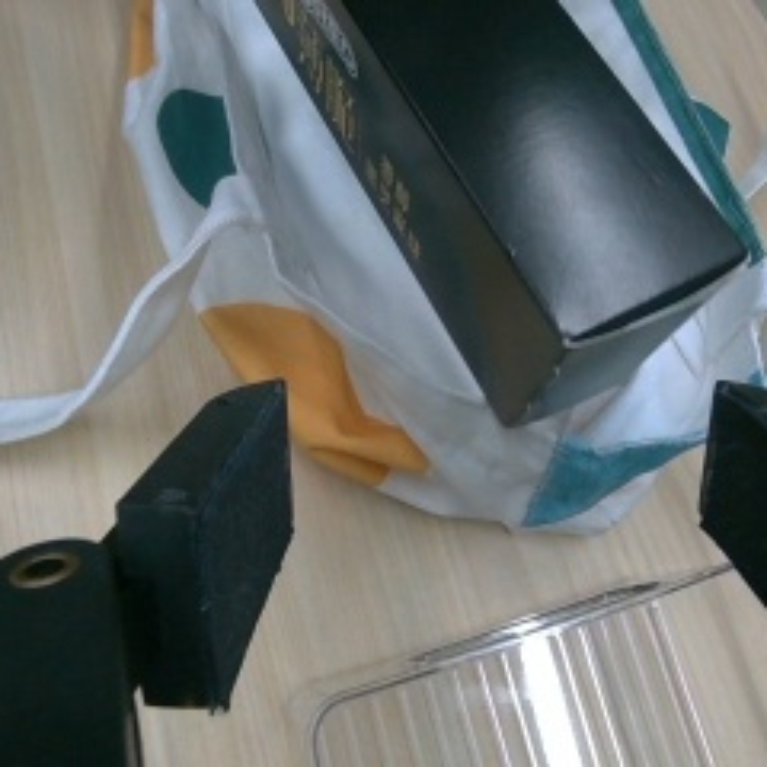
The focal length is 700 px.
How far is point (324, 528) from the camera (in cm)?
25.9
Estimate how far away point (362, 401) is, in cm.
24.9
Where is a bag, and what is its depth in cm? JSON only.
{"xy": [289, 273], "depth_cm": 20.9}
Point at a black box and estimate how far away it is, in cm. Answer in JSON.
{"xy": [567, 241], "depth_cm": 13.7}
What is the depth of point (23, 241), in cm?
26.5
